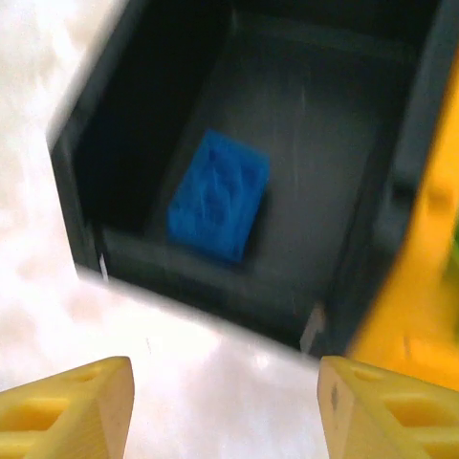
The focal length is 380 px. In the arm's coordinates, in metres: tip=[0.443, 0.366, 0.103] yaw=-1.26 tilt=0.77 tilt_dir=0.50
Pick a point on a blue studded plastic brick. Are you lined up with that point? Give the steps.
Blue studded plastic brick: at (214, 206)
Going straight down, the gripper lands at: (259, 362)
Gap right in the image ≈ -0.016 m
Gap up in the image ≈ 0.069 m
Image right, in the arm's axes = (cos(yaw), sin(yaw)) = (cos(-1.26), sin(-1.26)) = (0.306, -0.952)
Image up, in the arm's axes = (-sin(yaw), cos(yaw)) = (0.952, 0.306)
Move = gap right * image right + gap up * image up = -0.016 * (0.306, -0.952) + 0.069 * (0.952, 0.306) = (0.061, 0.036) m
New position = tip + move = (0.443, 0.366) + (0.061, 0.036) = (0.504, 0.402) m
Distance to move = sqrt(0.061^2 + 0.036^2) = 0.071 m
Lined up (within 0.02 m)? 0.071 >= 0.02, so no
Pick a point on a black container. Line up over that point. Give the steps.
Black container: at (331, 86)
Going straight down, the gripper lands at: (259, 362)
Gap right in the image ≈ 0.044 m
Gap up in the image ≈ 0.141 m
Image right, in the arm's axes = (cos(yaw), sin(yaw)) = (cos(-1.26), sin(-1.26)) = (0.306, -0.952)
Image up, in the arm's axes = (-sin(yaw), cos(yaw)) = (0.952, 0.306)
Move = gap right * image right + gap up * image up = 0.044 * (0.306, -0.952) + 0.141 * (0.952, 0.306) = (0.148, 0.001) m
New position = tip + move = (0.443, 0.366) + (0.148, 0.001) = (0.591, 0.367) m
Distance to move = sqrt(0.148^2 + 0.001^2) = 0.148 m
Already lined up (within 0.02 m)? 0.148 >= 0.02, so no
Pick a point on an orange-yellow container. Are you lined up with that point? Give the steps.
Orange-yellow container: at (405, 337)
Going straight down, the gripper lands at: (259, 362)
Gap right in the image ≈ 0.053 m
Gap up in the image ≈ 0.009 m
Image right, in the arm's axes = (cos(yaw), sin(yaw)) = (cos(-1.26), sin(-1.26)) = (0.306, -0.952)
Image up, in the arm's axes = (-sin(yaw), cos(yaw)) = (0.952, 0.306)
Move = gap right * image right + gap up * image up = 0.053 * (0.306, -0.952) + 0.009 * (0.952, 0.306) = (0.025, -0.048) m
New position = tip + move = (0.443, 0.366) + (0.025, -0.048) = (0.468, 0.318) m
Distance to move = sqrt(0.025^2 + (-0.048)^2) = 0.054 m
Lined up (within 0.02 m)? 0.054 >= 0.02, so no
